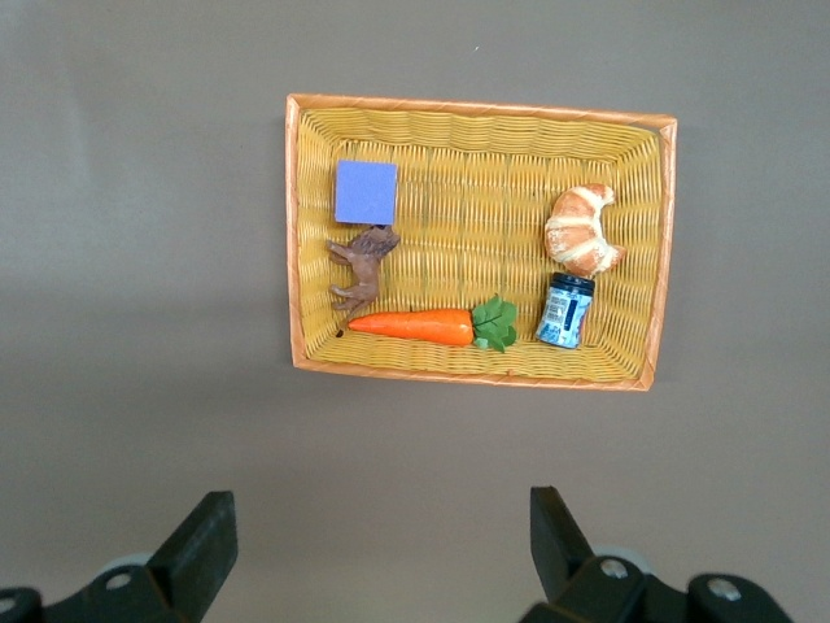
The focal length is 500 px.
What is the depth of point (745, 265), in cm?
58.1
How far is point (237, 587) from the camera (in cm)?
64.8
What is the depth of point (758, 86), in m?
0.550
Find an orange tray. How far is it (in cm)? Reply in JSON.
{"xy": [474, 113], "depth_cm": 49.3}
